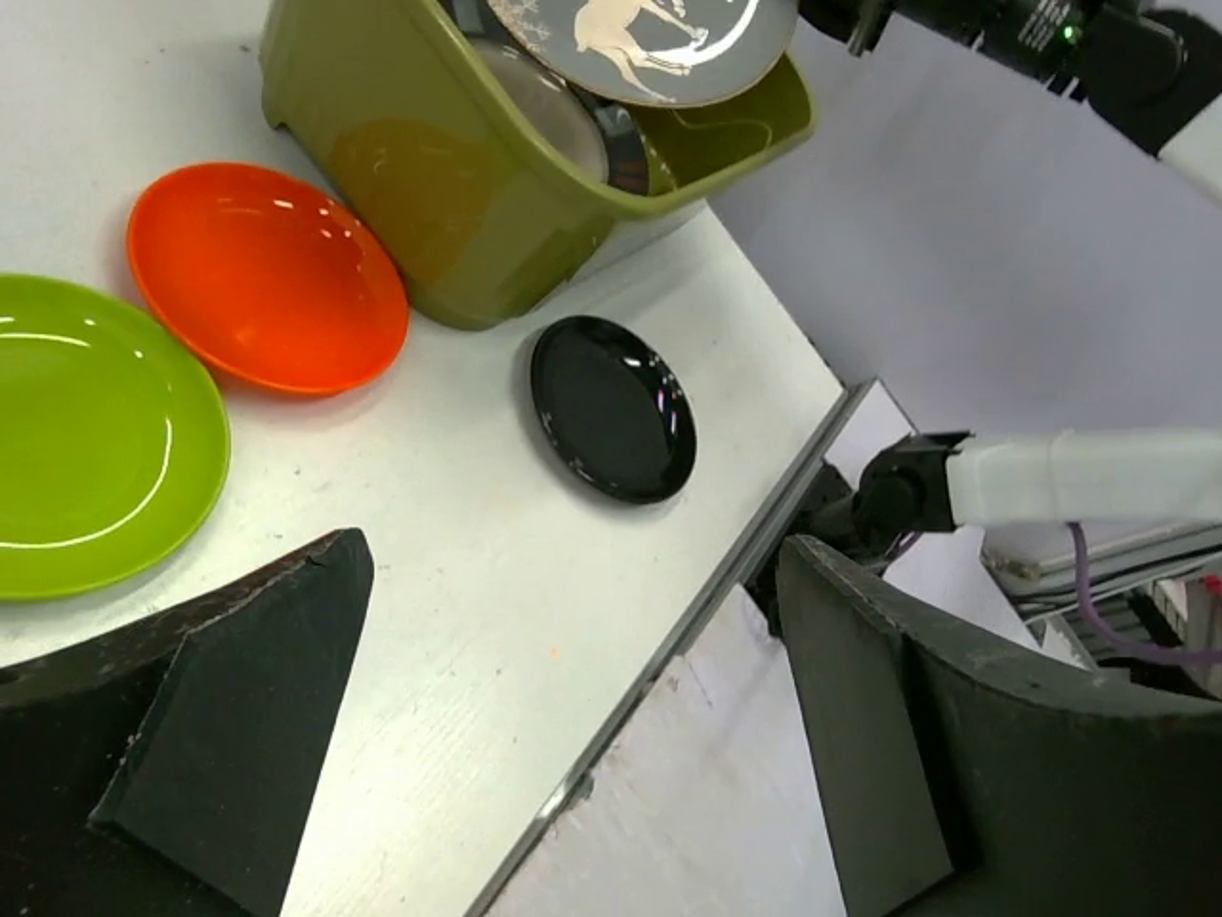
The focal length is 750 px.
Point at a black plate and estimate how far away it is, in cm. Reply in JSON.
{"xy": [613, 409], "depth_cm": 55.8}
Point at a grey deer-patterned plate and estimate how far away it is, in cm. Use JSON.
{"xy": [642, 52], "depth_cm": 43.5}
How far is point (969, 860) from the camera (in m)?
0.073
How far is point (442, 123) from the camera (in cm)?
38.4
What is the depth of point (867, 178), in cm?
74.9
